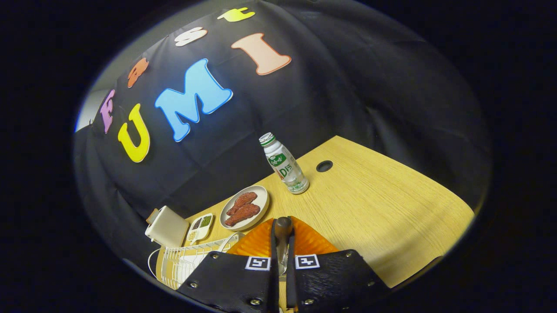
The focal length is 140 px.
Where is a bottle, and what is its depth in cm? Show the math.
Position in the image: (285, 164)
Endpoints: (273, 170), (293, 156)
Span in the image = √((293 − 273)² + (170 − 156)²) = 24 px
Physical span ≈ 6.0 cm
Depth = focal length × physical span / span in the image = 140 × 6.0 / 24 = 35.0 cm
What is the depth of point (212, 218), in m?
0.480
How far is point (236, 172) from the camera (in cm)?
60.9
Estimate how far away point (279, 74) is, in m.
0.476
